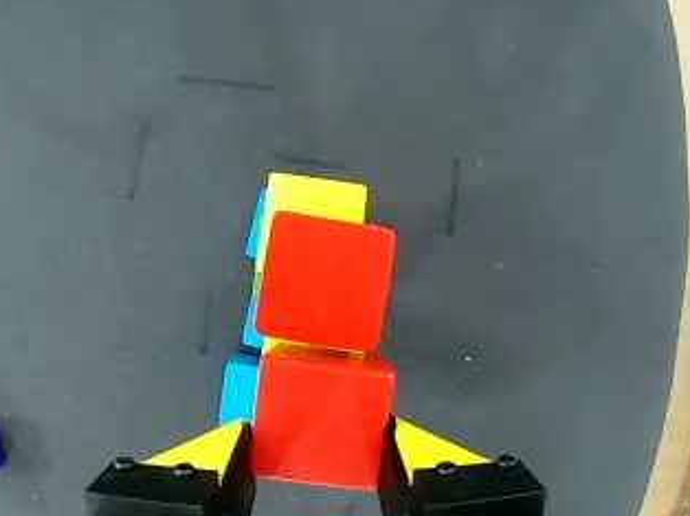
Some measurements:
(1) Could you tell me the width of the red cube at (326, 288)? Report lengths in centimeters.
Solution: 2.8 centimeters
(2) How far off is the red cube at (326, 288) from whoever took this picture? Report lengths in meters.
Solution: 0.107 meters
